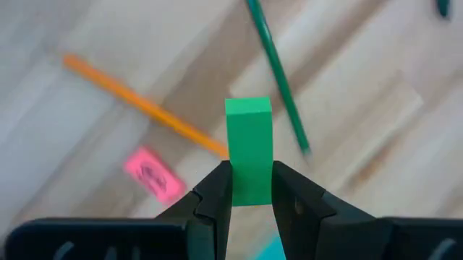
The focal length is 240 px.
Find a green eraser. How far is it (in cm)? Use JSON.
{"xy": [248, 111], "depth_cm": 9.4}
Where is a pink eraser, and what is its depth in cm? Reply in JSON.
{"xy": [145, 166], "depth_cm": 18.2}
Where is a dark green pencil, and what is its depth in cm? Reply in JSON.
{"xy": [285, 91], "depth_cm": 18.5}
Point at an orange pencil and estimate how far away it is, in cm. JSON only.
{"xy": [74, 63], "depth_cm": 16.4}
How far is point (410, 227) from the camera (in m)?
0.036
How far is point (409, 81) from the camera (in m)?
0.199
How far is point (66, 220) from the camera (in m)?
0.035
